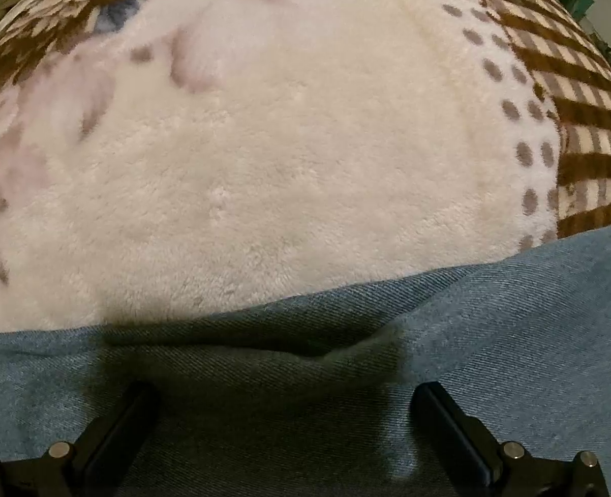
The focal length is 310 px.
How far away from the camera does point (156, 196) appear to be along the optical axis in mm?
92

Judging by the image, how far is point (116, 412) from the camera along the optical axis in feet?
0.24

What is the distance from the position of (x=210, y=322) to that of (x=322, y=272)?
0.04 metres

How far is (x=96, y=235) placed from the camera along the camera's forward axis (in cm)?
8.9

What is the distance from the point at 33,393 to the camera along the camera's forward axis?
0.08m

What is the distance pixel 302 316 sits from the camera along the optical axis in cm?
9.8

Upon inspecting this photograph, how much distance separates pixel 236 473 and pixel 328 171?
105 millimetres

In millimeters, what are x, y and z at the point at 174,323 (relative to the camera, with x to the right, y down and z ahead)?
(-43, 24, 94)

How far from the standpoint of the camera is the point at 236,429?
9.0cm

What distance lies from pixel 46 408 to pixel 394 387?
0.14m

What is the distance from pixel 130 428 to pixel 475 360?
12.5 centimetres

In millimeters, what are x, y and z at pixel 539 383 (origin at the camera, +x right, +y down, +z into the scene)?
(109, 56, 104)

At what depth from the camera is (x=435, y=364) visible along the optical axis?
9.9 cm

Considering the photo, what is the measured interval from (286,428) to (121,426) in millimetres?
54

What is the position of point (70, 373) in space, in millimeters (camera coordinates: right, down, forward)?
(-89, 43, 87)

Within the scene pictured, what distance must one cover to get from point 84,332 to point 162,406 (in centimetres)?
4.0

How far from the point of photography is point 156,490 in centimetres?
7.7

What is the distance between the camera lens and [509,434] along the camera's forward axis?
99 millimetres
